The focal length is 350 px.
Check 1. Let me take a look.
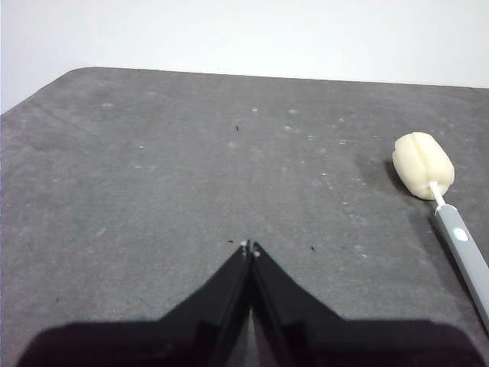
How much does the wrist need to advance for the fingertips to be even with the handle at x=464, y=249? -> 138 millimeters
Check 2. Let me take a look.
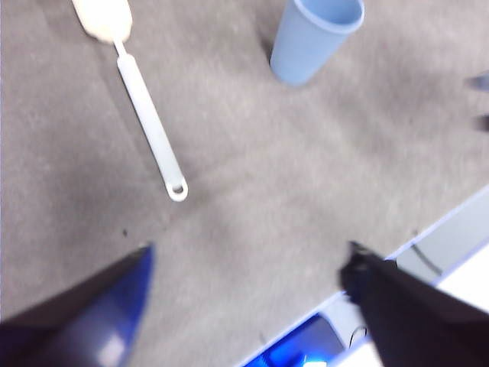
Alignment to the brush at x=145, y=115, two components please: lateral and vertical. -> left: 107 millimeters / up: 13 millimeters
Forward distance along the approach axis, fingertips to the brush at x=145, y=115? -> 242 millimeters
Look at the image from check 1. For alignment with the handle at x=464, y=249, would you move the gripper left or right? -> right
